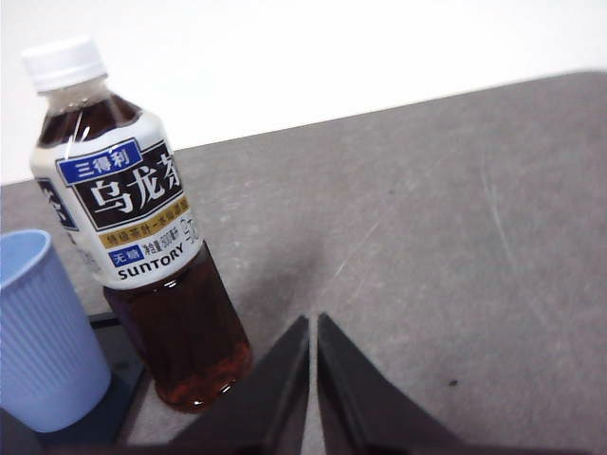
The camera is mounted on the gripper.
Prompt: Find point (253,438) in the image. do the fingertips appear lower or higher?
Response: The fingertips are higher in the image.

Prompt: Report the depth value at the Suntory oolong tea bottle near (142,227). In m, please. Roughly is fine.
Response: The camera is 0.19 metres from the Suntory oolong tea bottle near (142,227).

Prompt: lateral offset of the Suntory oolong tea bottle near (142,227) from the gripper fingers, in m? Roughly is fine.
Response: Just about 0.08 metres to the left.

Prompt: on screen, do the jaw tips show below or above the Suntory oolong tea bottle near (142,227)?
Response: The jaw tips appear below the Suntory oolong tea bottle near (142,227) in the picture.

